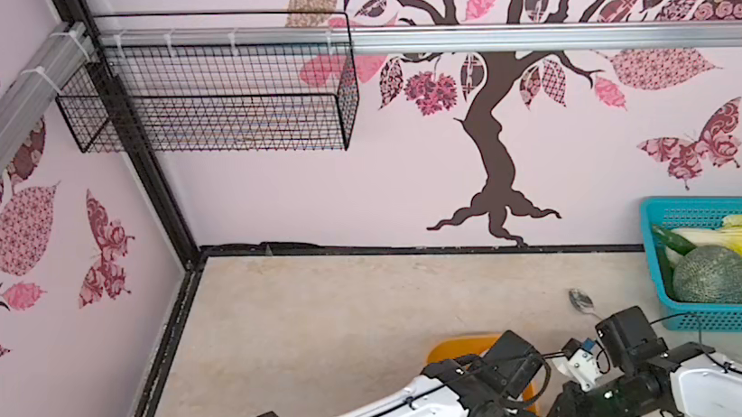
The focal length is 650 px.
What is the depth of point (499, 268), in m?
1.22
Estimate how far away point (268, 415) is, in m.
0.52
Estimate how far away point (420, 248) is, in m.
1.27
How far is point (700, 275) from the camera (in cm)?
102.8
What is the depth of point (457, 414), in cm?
62.5
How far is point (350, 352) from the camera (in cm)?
109.3
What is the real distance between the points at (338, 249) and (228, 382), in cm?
34.4
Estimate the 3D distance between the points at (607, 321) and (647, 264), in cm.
33.1
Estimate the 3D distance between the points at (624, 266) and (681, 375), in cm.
56.0
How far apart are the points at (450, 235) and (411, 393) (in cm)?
67.3
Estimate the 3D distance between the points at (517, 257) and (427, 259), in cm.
17.2
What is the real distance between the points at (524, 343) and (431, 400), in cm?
15.6
